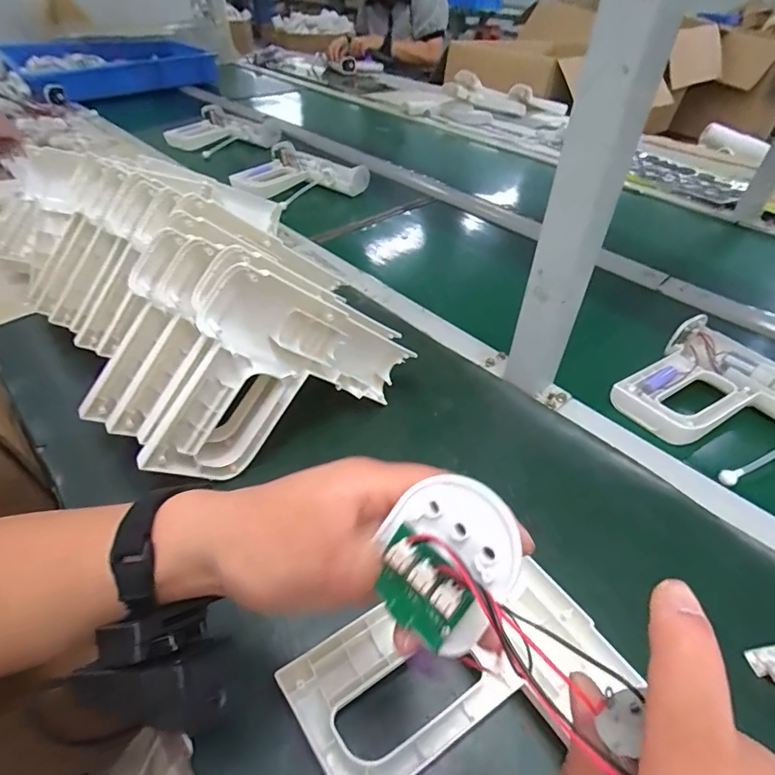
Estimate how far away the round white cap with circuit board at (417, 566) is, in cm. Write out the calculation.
Edge pixels: (450, 473), (451, 658)
True size ~ 6.4 cm
Size in pixels = sqrt((451 - 450)**2 + (658 - 473)**2) = 185 px
Focal length ~ 460 px
Depth = focal length * true size / size in pixels = 460 * 6.4 / 185 = 15.9 cm
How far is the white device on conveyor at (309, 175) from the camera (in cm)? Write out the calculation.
Edge pixels: (229, 180), (369, 172)
True size ~ 27.7 cm
Size in pixels = sqrt((369 - 229)**2 + (180 - 172)**2) = 140 px
Depth = focal length * true size / size in pixels = 460 * 27.7 / 140 = 91.0 cm
